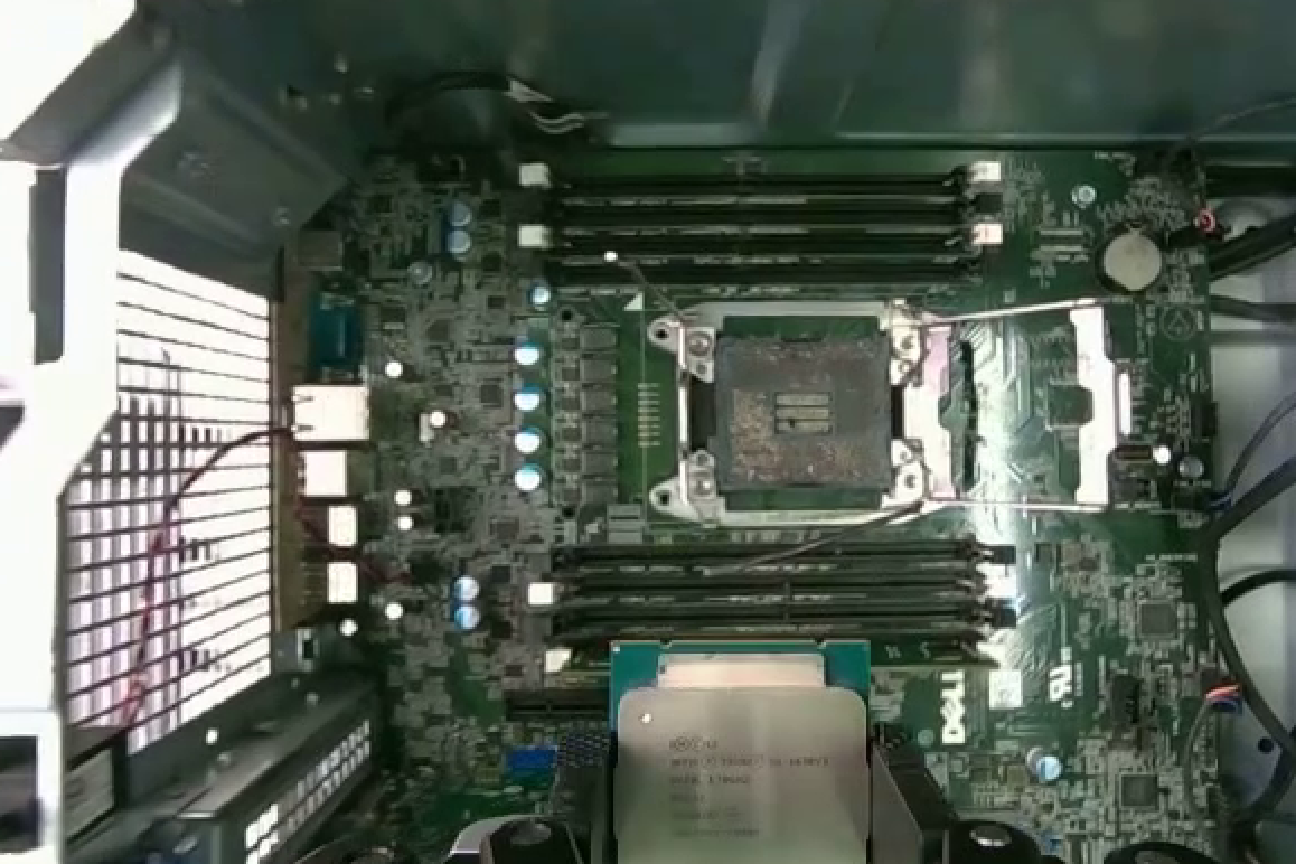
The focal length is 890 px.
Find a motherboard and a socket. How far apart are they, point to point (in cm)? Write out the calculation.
Motherboard: at (424, 433), depth: about 29.4 cm
Socket: at (789, 419), depth: about 30.0 cm
Gap in the image plane: about 12.1 cm
Depth gap = 30.0 - 29.4 = 0.6 cm
Straight-line distance = sqrt(gap in the image plane^2 + depth gap^2) = sqrt(12.1^2 + 0.6^2) = 12.1 cm
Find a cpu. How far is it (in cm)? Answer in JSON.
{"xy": [735, 815], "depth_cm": 14.9}
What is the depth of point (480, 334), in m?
0.300
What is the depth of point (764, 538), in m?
0.299
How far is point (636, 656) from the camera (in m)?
0.152
